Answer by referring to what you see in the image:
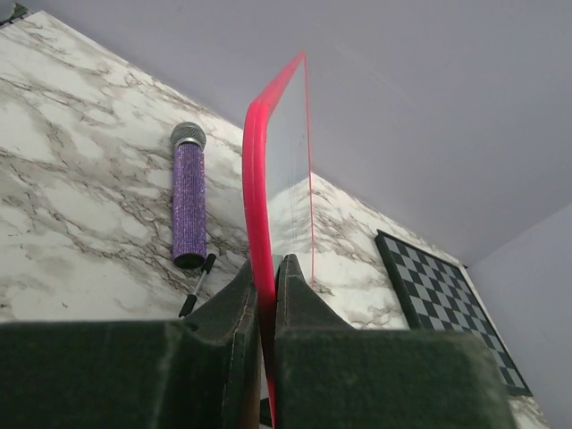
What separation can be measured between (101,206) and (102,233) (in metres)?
0.037

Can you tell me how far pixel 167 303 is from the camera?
355mm

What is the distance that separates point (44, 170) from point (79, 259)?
0.115 metres

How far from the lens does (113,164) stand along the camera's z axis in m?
0.430

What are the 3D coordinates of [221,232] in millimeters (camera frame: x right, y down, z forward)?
(-90, 19, 471)

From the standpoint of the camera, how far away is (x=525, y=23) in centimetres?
60.2

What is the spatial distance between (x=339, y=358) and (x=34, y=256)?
35.6cm

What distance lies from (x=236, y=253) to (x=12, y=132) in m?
0.281

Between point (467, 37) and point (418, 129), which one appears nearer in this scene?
point (467, 37)

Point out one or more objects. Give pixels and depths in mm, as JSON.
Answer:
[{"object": "purple glittery microphone", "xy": [189, 202], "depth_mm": 422}]

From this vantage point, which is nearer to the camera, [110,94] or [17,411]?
[17,411]

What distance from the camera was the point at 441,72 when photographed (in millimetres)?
653

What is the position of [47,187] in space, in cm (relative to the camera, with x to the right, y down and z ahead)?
(-24.7, -3.2, 35.6)

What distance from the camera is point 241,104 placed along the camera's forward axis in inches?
26.69

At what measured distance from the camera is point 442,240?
95.8 cm

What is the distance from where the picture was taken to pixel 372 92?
2.210ft

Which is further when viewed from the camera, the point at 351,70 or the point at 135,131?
the point at 351,70

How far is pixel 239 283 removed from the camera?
0.352ft
